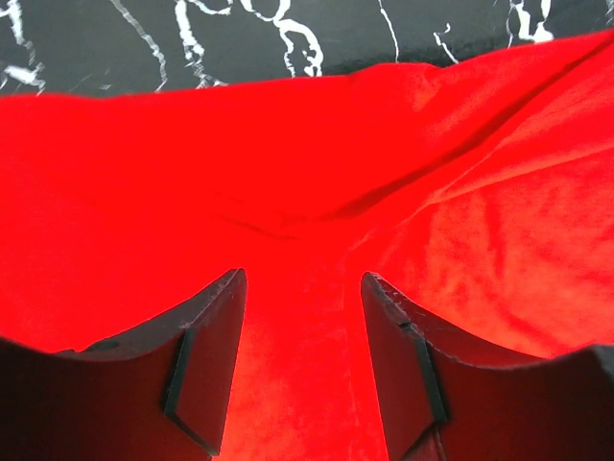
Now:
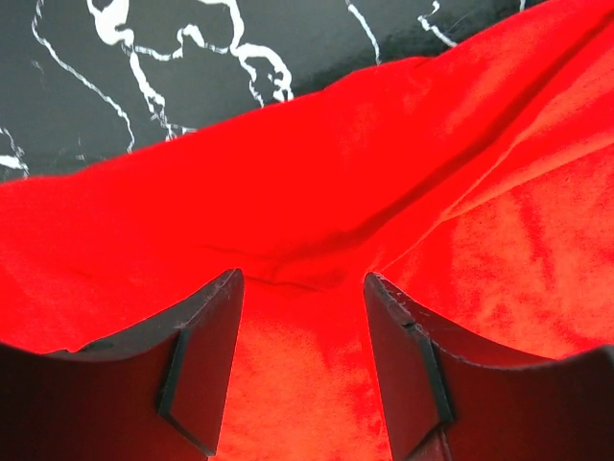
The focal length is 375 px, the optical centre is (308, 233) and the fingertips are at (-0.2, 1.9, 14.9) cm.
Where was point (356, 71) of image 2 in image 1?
[381, 64]
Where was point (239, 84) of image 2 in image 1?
[275, 53]
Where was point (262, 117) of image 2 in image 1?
[292, 86]
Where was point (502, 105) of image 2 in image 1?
[489, 116]
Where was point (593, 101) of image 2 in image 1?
[550, 128]
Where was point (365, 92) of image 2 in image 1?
[386, 83]
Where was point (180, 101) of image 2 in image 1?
[218, 55]
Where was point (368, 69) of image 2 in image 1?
[392, 64]
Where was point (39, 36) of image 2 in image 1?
out of view
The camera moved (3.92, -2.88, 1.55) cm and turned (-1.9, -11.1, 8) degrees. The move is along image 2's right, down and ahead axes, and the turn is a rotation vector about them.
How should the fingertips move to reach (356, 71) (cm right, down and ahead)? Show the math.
Same point in image 1: (381, 64)
Lens distortion: small
With the camera's turn undone = (381, 64) rotated by (1.9, 11.1, -8) degrees = (434, 25)
Disparity in x = 434 − 356 = 78 px
Pixels from centre = 434 − 308 = 126 px
Depth = (focal length × move right − pixels from centre × move ahead) / disparity = (375 × 3.92 − 126 × 1.55) / 78 = (1470 − 195.3) / 78 = 1274.7 / 78 = 16.3 cm
Right of the camera = (x − centre x) × depth / focal length = (356 − 308) × 16.3 / 375 = 2.1 cm
Down from the camera = (y − centre y) × depth / focal length = (71 − 233) × 16.3 / 375 = -7.0 cm
Offset = (right, down, depth) − fingertips = (2.1, -7.0, 16.3) − (-0.2, 1.9, 14.9) = (2.3, -8.9, 1.4) cm
Is that point where the fingertips would close? no
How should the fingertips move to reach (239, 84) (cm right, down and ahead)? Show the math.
Same point in image 1: (275, 53)
Lens distortion: small
With the camera's turn undone = (275, 53) rotated by (1.9, 11.1, -8) degrees = (322, 40)
Disparity in x = 322 − 239 = 83 px
Pixels from centre = 322 − 308 = 14 px
Depth = (focal length × move right − pixels from centre × move ahead) / disparity = (375 × 3.92 − 14 × 1.55) / 83 = (1470 − 21.7) / 83 = 1448.3 / 83 = 17.4 cm
Right of the camera = (x − centre x) × depth / focal length = (239 − 308) × 17.4 / 375 = -3.2 cm
Down from the camera = (y − centre y) × depth / focal length = (84 − 233) × 17.4 / 375 = -6.9 cm
Offset = (right, down, depth) − fingertips = (-3.2, -6.9, 17.4) − (-0.2, 1.9, 14.9) = (-3.0, -8.8, 2.5) cm
Is that point where the fingertips would close? no
